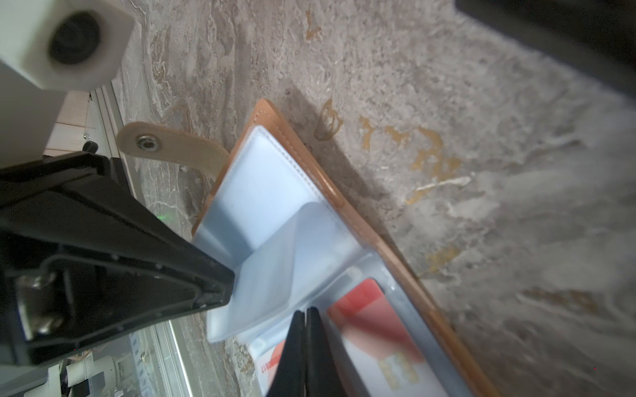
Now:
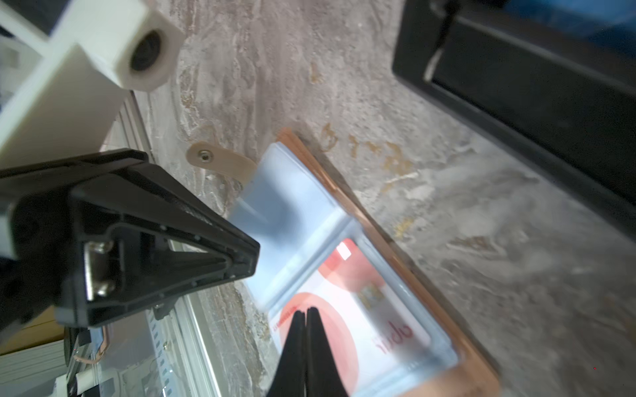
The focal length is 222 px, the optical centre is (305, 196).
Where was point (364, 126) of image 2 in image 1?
[383, 103]
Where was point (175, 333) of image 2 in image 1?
[154, 345]
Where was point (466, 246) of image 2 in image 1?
[555, 304]
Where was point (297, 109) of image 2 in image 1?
[287, 80]
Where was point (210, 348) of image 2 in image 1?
[188, 368]
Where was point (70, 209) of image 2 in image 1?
moved
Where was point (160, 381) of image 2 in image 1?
[140, 391]
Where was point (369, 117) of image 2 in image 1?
[391, 88]
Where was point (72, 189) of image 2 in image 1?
moved
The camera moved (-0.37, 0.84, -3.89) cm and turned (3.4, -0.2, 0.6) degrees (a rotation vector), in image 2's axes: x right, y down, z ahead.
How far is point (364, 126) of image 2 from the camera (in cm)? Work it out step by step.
Same point in image 1: (383, 103)
Lens distortion: small, but non-square pixels can throw off triangulation
Depth ≈ 12.3 cm
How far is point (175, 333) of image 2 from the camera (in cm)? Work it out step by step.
Same point in image 1: (154, 345)
Lens distortion: small, but non-square pixels can throw off triangulation
Depth ≈ 27.1 cm
